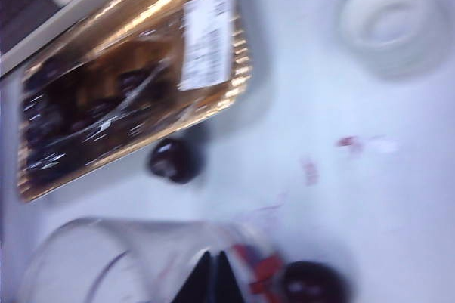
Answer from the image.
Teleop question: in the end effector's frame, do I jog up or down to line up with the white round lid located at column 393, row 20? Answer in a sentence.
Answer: For pointing at the white round lid located at column 393, row 20, the required vertical shift in the gripper's own frame is up.
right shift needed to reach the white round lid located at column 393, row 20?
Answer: yes
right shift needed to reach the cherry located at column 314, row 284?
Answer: yes
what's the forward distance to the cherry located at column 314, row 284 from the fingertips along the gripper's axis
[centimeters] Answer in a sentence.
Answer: The cherry located at column 314, row 284 lies ahead of the gripper tips, along the gripper axis, by 2.5 cm.
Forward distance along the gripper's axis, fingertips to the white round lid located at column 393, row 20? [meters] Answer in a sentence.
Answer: The fingertips would come level with the white round lid located at column 393, row 20 after a forward move of 0.109 m.
